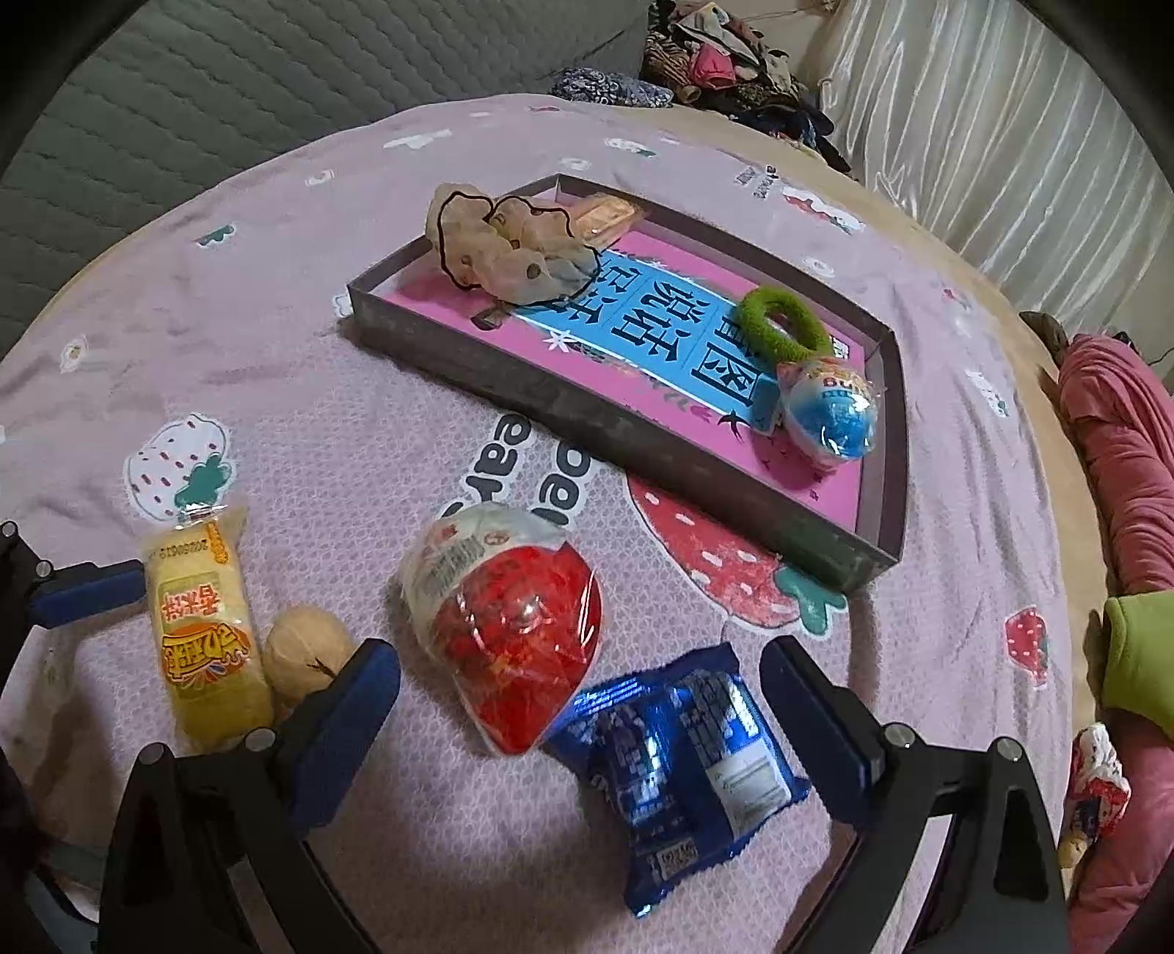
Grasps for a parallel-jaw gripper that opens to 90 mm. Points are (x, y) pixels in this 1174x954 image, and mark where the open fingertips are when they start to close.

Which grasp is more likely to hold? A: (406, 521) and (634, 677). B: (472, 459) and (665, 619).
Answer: A

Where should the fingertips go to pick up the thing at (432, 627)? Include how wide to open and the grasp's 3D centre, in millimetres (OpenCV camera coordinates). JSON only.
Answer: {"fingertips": [[393, 672], [610, 591]], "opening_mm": 72, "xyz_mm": [-23, 36, 130]}

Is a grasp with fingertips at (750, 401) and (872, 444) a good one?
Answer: Yes

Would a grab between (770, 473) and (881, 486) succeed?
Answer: No

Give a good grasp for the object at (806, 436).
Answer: [[764, 402], [869, 457]]

